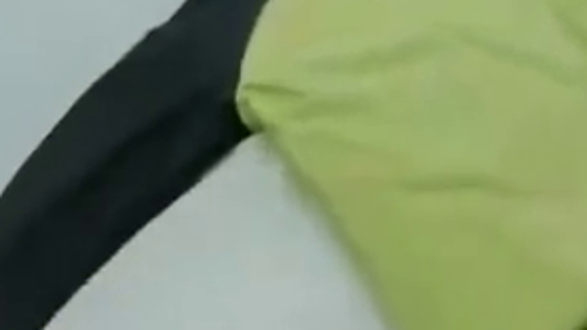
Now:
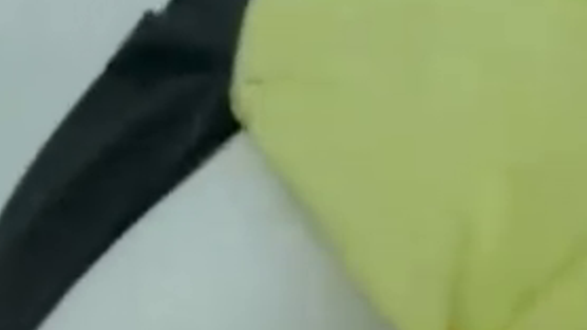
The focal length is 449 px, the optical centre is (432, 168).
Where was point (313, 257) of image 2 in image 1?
[326, 291]
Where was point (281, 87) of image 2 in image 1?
[296, 106]
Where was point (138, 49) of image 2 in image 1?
[140, 61]
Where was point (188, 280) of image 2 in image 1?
[176, 311]
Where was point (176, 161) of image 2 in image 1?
[171, 178]
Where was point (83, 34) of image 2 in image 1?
[81, 44]
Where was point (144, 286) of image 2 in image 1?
[124, 314]
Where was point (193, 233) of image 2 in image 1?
[185, 259]
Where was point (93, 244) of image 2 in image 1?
[70, 261]
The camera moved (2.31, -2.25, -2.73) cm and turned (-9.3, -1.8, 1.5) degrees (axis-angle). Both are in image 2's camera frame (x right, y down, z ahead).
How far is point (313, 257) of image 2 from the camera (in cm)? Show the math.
In image 1: (326, 291)
Lens distortion: too large to triangulate
Estimated depth ≈ 23.4 cm
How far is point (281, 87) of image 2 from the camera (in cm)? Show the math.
In image 1: (296, 106)
Lens distortion: too large to triangulate
Estimated depth ≈ 26.8 cm
